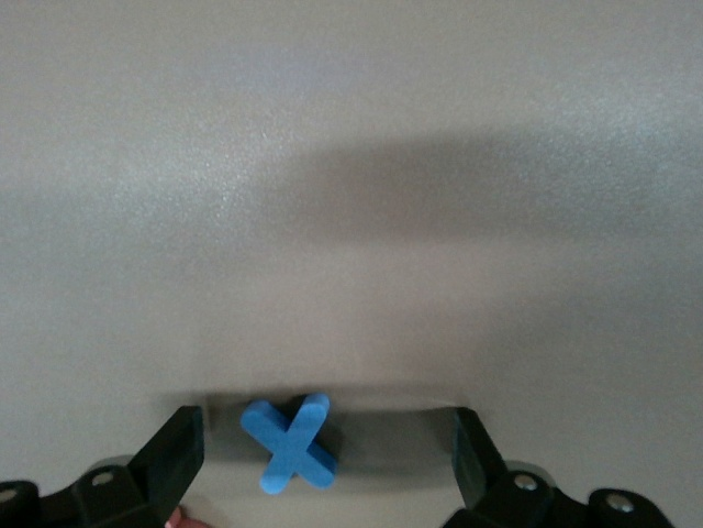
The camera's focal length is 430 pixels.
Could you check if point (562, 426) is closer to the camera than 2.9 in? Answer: No
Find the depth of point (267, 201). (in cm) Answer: ~13.4 cm
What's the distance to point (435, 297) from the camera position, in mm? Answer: ~137 mm
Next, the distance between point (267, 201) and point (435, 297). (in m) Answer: ~0.062 m
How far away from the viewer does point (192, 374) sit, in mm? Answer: ~146 mm
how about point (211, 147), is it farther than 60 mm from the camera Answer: Yes
